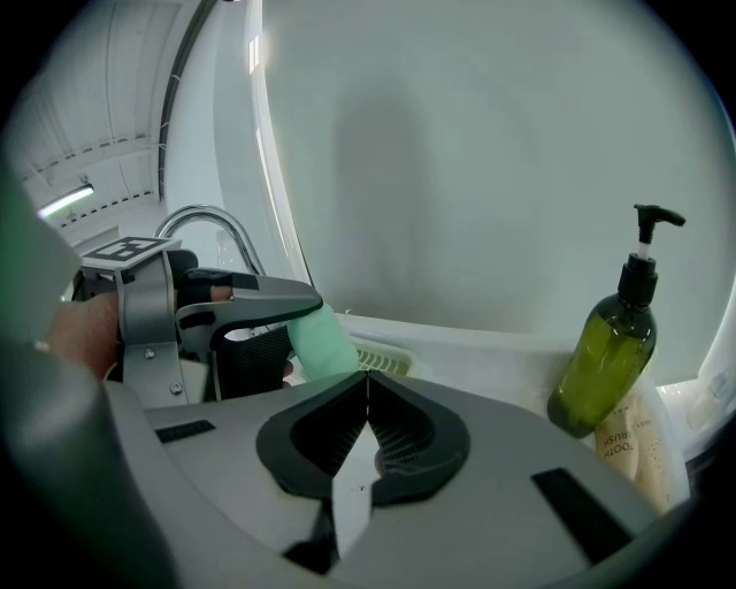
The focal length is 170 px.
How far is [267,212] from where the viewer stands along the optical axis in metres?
0.485

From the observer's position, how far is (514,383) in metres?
0.135

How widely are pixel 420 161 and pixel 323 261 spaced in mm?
390

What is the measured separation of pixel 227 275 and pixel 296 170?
1.687ft

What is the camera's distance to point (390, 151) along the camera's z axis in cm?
30.6

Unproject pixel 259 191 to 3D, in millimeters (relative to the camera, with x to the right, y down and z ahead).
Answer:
(-342, -314, 448)

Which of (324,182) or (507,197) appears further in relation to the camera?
(324,182)

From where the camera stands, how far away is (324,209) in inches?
17.94

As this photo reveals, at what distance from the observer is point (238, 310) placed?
0.293ft

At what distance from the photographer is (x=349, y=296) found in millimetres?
555

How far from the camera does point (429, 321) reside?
43.9 centimetres

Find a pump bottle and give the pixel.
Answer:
(606, 358)

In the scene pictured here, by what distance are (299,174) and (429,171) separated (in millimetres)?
378

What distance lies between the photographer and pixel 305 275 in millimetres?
614

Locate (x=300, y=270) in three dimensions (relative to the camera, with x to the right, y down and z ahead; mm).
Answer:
(-245, -75, 601)

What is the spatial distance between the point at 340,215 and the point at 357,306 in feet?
0.917

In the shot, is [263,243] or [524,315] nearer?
[524,315]

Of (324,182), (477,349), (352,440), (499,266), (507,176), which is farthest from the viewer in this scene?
(324,182)
